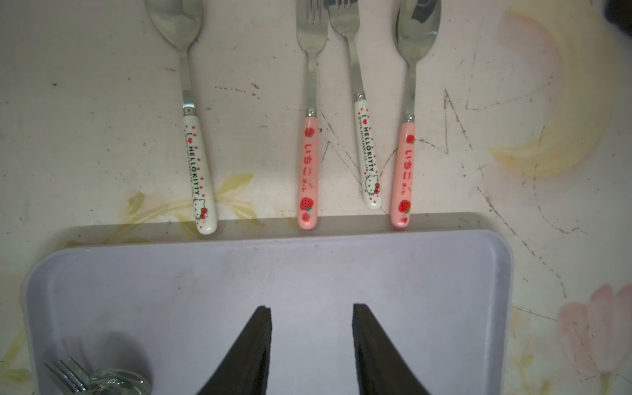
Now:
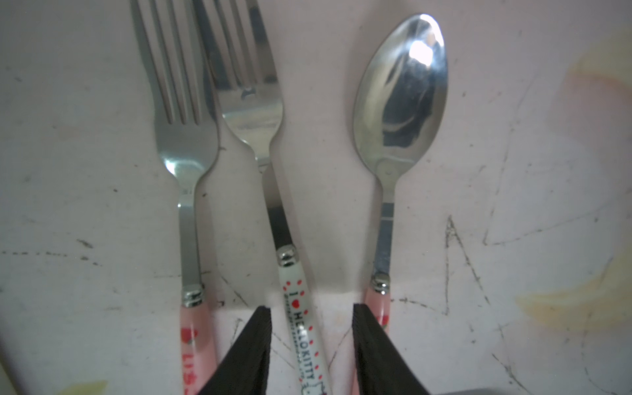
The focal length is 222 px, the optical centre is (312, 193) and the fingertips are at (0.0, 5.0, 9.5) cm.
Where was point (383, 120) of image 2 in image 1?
[412, 19]
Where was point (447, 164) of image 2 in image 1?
[442, 58]
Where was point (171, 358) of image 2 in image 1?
[289, 163]
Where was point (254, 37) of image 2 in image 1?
out of view
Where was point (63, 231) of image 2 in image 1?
[246, 77]
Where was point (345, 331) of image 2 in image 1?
[388, 157]
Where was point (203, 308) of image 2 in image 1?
[316, 121]
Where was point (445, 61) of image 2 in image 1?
out of view
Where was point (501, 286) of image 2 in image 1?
[478, 138]
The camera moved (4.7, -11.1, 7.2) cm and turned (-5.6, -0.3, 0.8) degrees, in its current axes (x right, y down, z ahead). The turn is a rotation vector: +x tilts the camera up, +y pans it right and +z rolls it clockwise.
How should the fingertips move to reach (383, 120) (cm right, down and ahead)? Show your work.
Match in image 1: (412, 19)
Lens distortion: small, but non-square pixels can throw off triangulation
Depth ≈ 8.6 cm
Right of the camera ≈ 2.8 cm
Down from the camera ≈ -2.6 cm
Offset = (right, down, depth) - fingertips = (2.8, -2.6, 8.6) - (0.0, 5.0, 9.5) = (2.8, -7.6, -0.9) cm
Between the fingers? no
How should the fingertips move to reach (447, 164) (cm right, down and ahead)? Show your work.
Match in image 1: (442, 58)
Lens distortion: small, but non-square pixels can throw off triangulation
Depth ≈ 9.9 cm
Right of the camera = (x - centre x) * depth / focal length = (447 - 312) * 9.9 / 222 = 6.0 cm
Down from the camera = (y - centre y) * depth / focal length = (164 - 193) * 9.9 / 222 = -1.3 cm
Offset = (right, down, depth) - fingertips = (6.0, -1.3, 9.9) - (0.0, 5.0, 9.5) = (6.0, -6.3, 0.4) cm
Between the fingers? no
